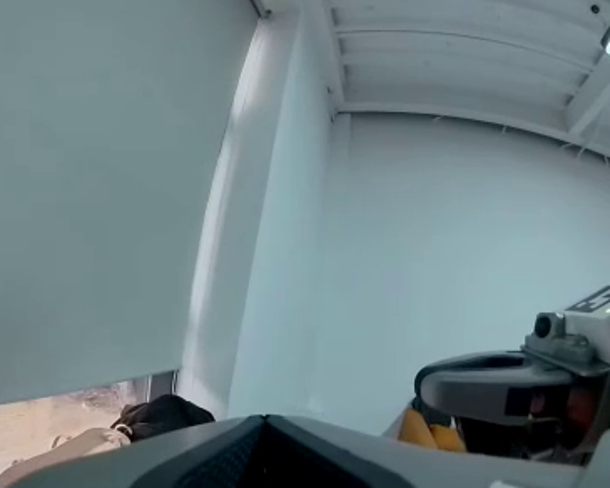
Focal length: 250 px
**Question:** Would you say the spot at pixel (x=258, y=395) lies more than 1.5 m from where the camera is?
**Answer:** no

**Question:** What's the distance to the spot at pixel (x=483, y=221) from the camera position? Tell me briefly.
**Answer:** Maybe 1.71 m.

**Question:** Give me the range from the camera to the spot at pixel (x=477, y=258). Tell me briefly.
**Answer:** Its depth is about 1.66 m.

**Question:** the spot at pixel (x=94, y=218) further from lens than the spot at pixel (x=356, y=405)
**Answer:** no

